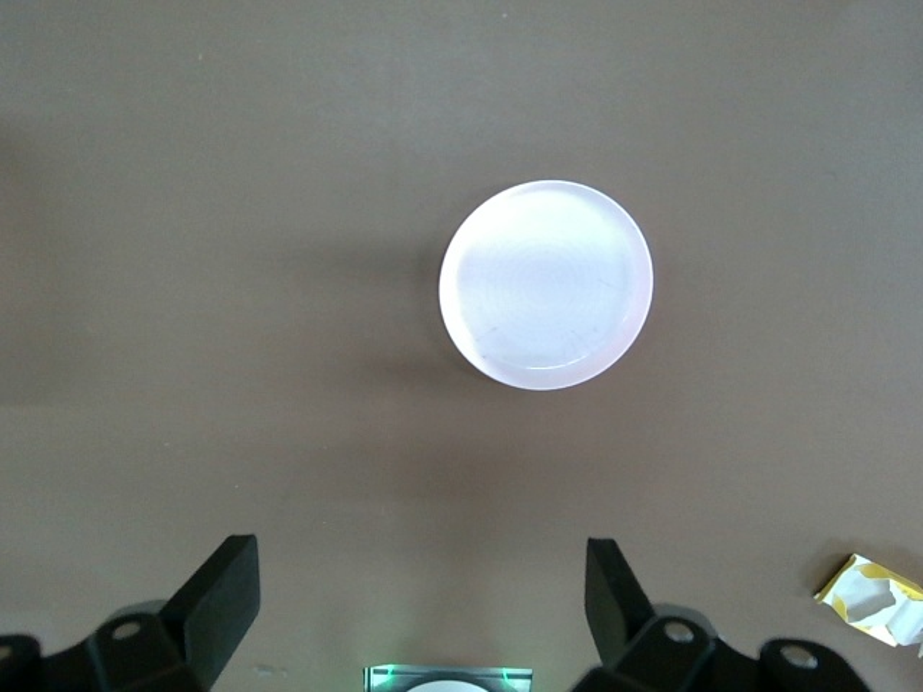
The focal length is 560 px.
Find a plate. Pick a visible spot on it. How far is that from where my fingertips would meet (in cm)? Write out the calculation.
Where the fingertips would meet: pixel (428, 551), depth ≈ 16.4 cm
Plate: pixel (545, 284), depth ≈ 49.6 cm
Ahead = object depth − fingertip depth = 49.6 − 16.4 = 33.2 cm
Right of the fingertips ≈ 8.2 cm
Down from the fingertips ≈ -11.6 cm
Total distance = √(ahead² + right² + down²) = √(33.2² + 8.2² + (-11.6)²) = 36.1 cm
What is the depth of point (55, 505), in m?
0.560
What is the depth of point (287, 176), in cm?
46.5
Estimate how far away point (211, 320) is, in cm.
50.2
